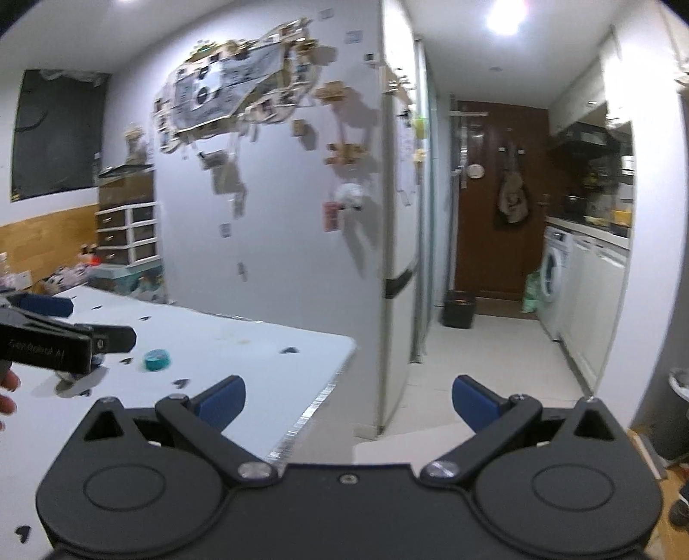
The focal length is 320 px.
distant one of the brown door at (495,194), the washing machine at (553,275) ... The brown door
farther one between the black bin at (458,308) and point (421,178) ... The black bin at (458,308)
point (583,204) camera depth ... 7.0 feet
